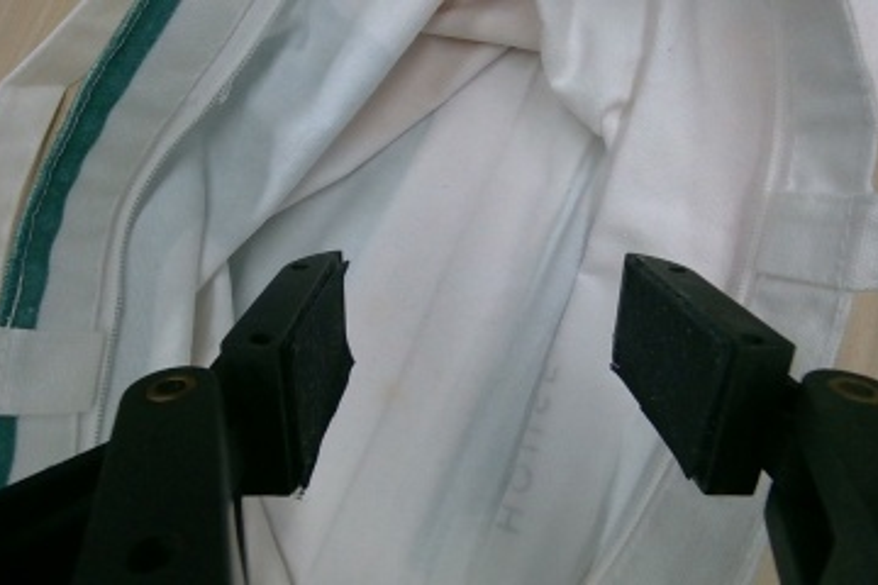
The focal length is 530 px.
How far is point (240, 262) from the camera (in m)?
0.23
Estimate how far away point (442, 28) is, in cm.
21.2
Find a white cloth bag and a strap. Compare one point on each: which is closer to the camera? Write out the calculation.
White cloth bag: pixel (486, 142), depth: about 21.2 cm
Strap: pixel (1, 381), depth: about 14.1 cm
Comparison: 14.1 < 21.2
Answer: strap
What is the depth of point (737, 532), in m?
0.13
